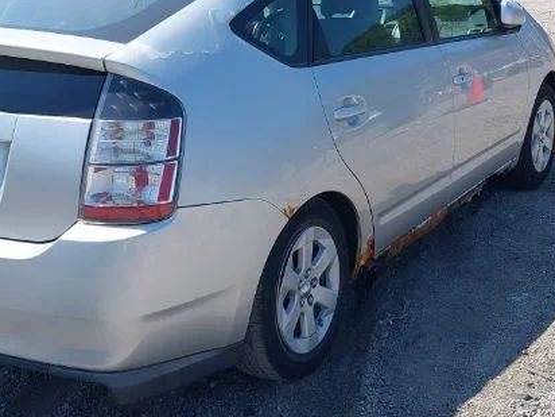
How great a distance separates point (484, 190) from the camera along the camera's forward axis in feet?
19.9

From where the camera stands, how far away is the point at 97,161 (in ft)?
9.80

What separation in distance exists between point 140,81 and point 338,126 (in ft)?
3.16

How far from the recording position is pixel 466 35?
16.2 feet

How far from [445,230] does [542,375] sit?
5.46 ft

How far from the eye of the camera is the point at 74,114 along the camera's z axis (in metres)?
3.03

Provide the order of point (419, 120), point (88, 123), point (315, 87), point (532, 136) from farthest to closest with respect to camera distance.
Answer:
point (532, 136) > point (419, 120) > point (315, 87) > point (88, 123)

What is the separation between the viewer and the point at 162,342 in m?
3.14

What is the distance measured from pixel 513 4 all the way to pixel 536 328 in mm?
2006

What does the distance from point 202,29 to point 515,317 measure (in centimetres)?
202

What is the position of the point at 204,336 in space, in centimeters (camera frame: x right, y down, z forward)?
(-25, 43, 327)

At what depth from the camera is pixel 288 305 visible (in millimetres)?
3649

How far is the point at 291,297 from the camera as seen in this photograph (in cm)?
366

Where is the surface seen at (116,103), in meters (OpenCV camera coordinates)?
(-0.51, -0.33, 3.02)

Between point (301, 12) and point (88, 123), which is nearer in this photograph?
point (88, 123)

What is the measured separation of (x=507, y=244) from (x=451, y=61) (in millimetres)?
1127

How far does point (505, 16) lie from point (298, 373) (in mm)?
2582

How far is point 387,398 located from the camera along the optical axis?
3.70 meters

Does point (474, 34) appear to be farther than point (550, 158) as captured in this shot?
No

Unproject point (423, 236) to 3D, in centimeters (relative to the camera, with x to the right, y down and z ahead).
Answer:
(76, 15, 501)

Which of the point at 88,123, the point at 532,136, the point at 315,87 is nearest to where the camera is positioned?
the point at 88,123

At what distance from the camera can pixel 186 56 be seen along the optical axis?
3214mm

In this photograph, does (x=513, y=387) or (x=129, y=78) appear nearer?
(x=129, y=78)
